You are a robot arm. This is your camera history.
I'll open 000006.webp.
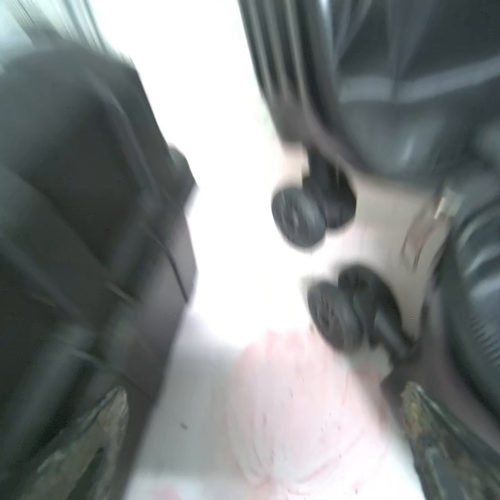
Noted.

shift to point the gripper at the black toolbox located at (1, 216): Left: 73 millimetres, up: 60 millimetres.
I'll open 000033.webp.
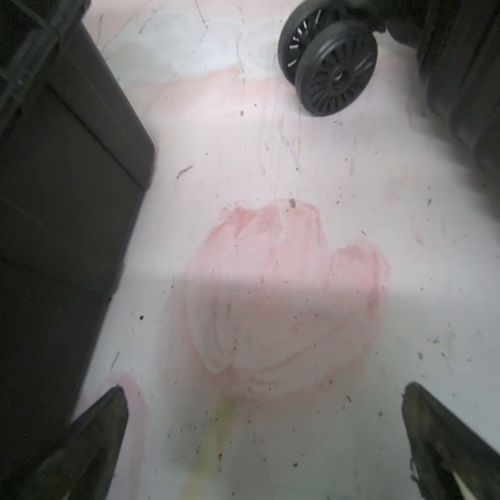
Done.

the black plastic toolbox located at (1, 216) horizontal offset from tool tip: Left: 98 millimetres.
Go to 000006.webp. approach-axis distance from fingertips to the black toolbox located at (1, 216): 10 millimetres.
